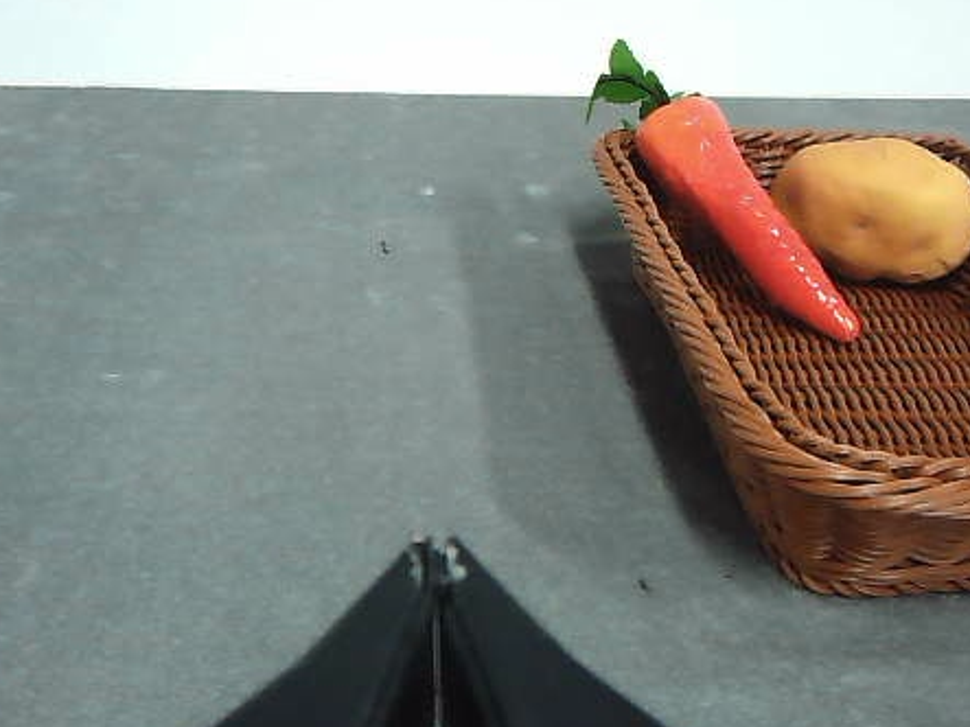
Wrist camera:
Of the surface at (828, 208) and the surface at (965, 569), the surface at (965, 569) is lower.
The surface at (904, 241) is 4 cm above the tabletop.
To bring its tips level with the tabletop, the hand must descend 12 cm.
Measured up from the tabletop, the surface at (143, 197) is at 0 cm.
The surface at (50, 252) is 0 cm above the tabletop.
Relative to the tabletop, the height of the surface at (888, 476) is 6 cm.
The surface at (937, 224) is 5 cm above the tabletop.
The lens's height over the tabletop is 21 cm.
